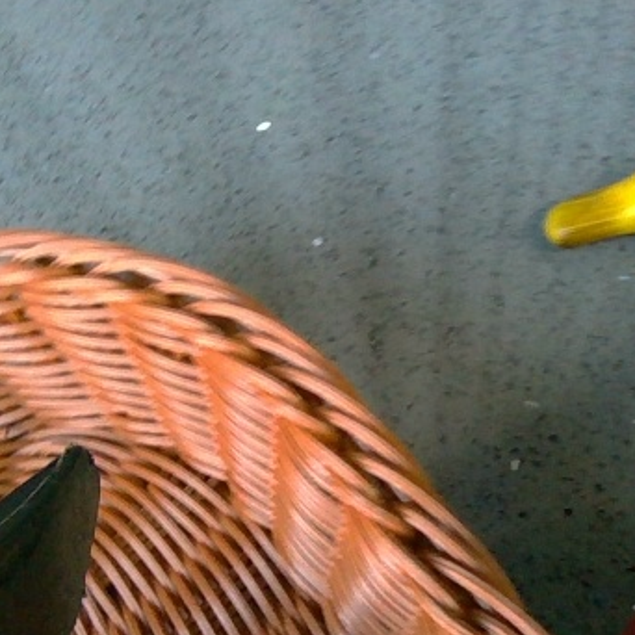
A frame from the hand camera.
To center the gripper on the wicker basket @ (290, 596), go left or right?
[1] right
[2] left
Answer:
2
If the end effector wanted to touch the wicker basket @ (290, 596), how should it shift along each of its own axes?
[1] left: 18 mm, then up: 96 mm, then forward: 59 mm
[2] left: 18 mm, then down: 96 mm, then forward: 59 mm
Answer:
2
